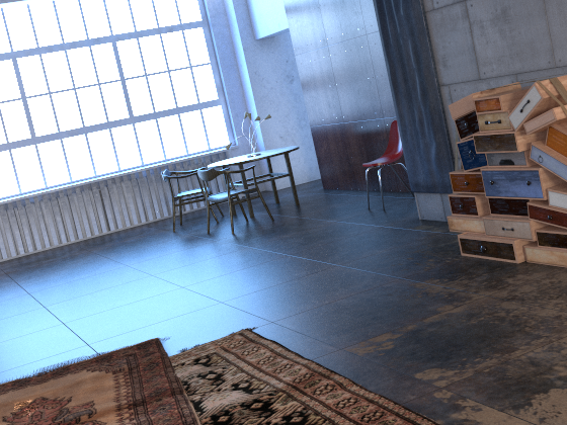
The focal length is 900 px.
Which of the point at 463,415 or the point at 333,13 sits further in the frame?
the point at 333,13

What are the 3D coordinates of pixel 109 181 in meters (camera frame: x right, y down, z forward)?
(-2.67, -0.48, 14.09)

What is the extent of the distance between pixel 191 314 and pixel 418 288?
6.31ft

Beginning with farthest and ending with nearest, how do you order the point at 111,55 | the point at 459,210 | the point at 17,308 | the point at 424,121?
1. the point at 111,55
2. the point at 17,308
3. the point at 424,121
4. the point at 459,210

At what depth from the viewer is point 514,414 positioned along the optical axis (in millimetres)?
3895

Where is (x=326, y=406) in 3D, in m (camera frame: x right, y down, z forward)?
(0.22, 0.96, 4.49)

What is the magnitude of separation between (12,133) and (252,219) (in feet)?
13.9

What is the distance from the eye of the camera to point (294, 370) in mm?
5125

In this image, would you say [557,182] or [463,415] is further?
[557,182]

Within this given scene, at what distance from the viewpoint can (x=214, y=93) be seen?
15037 mm

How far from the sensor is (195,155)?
14.8 m

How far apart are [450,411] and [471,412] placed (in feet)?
0.36

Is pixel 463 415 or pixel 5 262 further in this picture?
pixel 5 262

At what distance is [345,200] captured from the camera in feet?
39.0

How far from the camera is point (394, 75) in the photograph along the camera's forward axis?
890cm

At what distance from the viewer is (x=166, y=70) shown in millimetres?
14714

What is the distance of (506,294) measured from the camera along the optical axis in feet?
18.9

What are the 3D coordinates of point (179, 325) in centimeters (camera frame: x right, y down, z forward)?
(-79, 86, 700)

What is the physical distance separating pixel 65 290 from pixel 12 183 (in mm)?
4671

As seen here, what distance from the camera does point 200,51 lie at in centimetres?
1492

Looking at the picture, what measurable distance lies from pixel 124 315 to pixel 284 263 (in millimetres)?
1573

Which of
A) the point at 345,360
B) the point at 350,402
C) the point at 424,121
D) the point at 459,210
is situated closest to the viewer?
the point at 350,402

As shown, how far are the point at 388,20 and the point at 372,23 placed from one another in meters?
2.42
